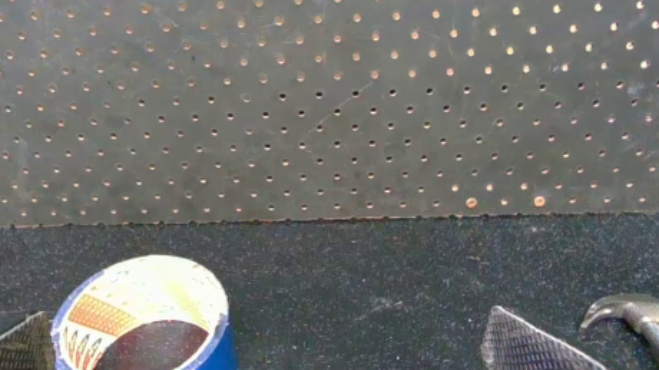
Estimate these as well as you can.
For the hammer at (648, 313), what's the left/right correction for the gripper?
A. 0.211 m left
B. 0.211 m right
B.

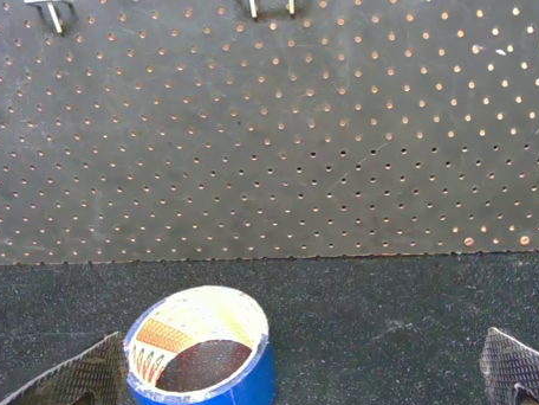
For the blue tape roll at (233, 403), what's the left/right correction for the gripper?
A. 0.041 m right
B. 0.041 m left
B.

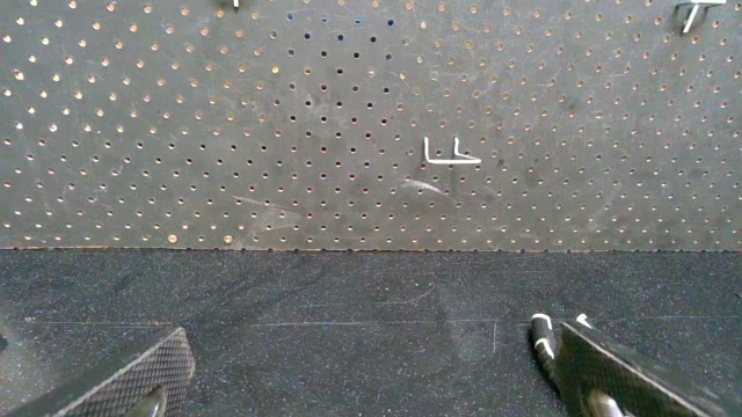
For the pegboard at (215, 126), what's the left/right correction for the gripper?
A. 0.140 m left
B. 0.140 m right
A.

